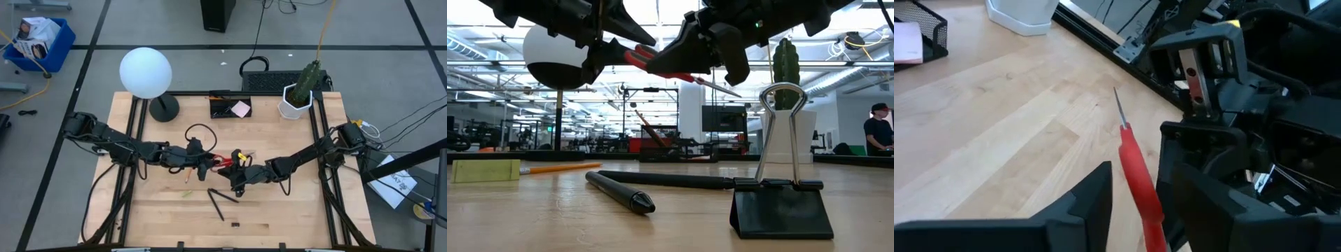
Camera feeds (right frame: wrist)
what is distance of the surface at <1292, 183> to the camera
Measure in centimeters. Maybe 58.0 cm.
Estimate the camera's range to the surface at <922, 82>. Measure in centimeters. I'd say 27.9 cm.
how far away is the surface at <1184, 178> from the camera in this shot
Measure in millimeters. The camera is 86 mm from the surface at <1184, 178>.
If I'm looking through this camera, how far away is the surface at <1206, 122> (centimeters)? 15.3 cm or so.
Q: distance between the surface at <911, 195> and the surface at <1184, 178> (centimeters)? They're about 24.5 cm apart.
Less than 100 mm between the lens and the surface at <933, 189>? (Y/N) N
